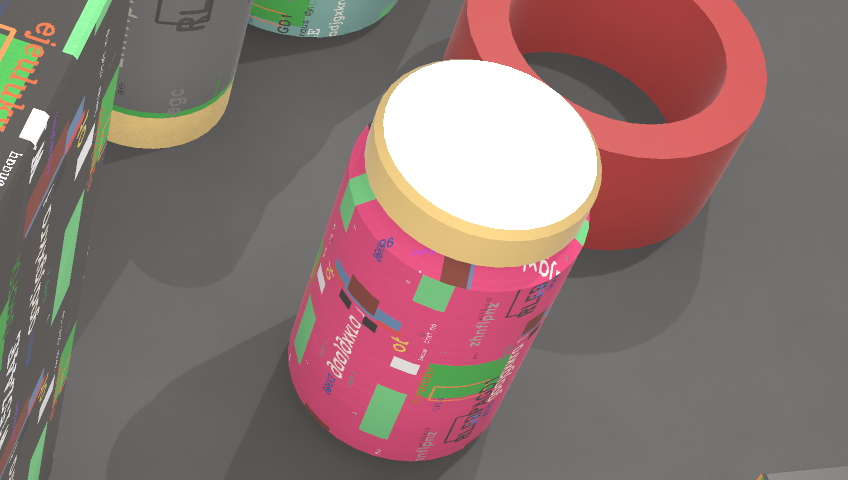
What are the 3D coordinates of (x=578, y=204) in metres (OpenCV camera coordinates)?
(0.039, -0.009, 0.448)

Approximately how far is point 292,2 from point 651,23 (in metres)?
0.128

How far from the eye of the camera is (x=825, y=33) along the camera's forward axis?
0.688 meters

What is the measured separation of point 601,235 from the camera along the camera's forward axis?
584 mm

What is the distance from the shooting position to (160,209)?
0.555 meters

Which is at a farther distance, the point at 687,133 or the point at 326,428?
the point at 687,133

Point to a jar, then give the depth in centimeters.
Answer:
(442, 257), 44.7 centimeters

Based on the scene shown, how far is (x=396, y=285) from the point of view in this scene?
45.5 cm

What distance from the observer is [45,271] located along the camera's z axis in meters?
0.354

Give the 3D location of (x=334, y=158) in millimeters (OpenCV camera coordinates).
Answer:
(-30, -27, 586)

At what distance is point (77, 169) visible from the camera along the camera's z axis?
0.352 meters

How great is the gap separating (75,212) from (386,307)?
0.116 meters

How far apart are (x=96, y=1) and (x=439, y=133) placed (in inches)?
5.83

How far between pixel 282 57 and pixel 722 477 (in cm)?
20.6

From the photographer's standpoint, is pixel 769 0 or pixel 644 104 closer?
pixel 644 104

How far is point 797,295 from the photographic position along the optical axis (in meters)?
0.600

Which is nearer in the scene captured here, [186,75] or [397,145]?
[397,145]

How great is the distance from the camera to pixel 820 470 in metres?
0.464
